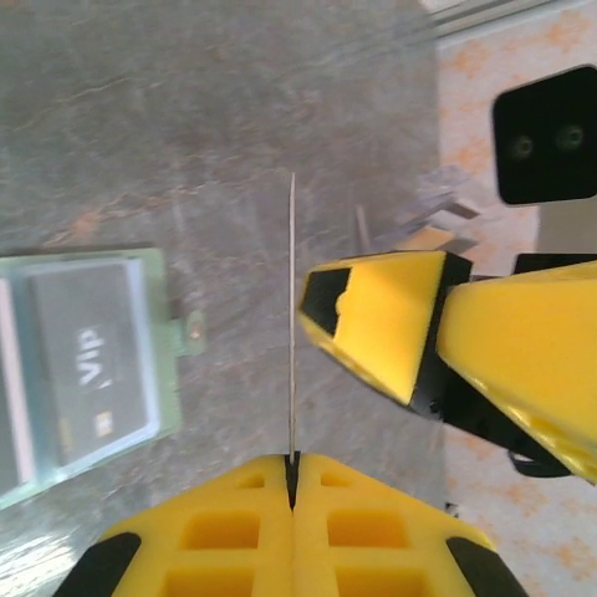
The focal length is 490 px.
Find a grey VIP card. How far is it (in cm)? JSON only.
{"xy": [82, 301], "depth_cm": 22.6}
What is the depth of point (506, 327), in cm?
9.6
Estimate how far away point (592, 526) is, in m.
0.64
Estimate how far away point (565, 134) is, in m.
0.16
